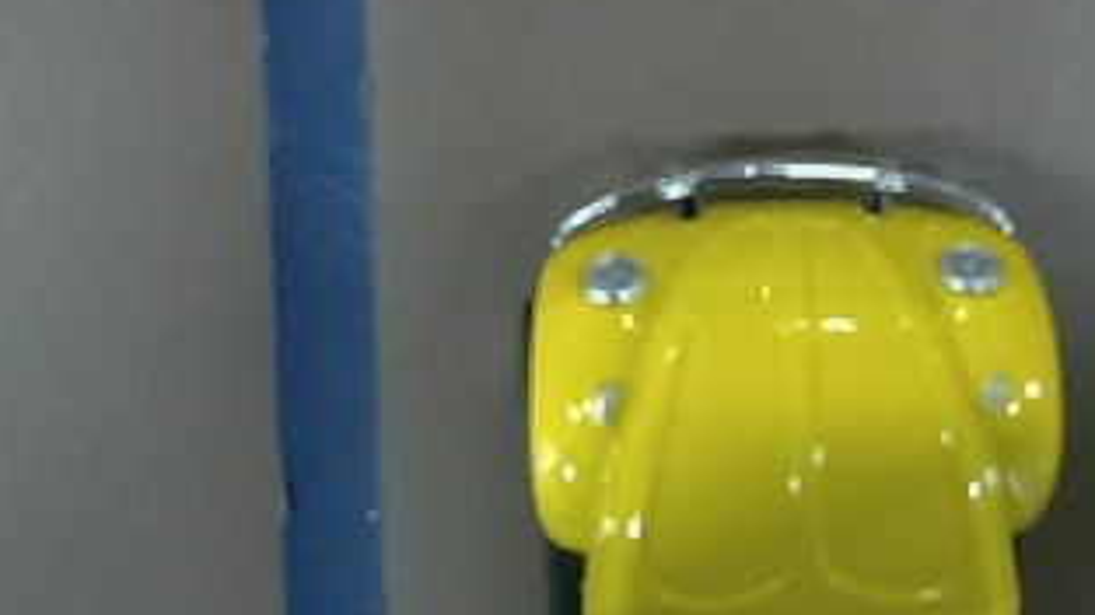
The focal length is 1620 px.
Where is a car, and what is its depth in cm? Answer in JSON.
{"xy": [795, 428], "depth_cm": 13.8}
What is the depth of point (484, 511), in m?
0.168
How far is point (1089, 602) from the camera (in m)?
0.173
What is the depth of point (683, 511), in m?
0.136
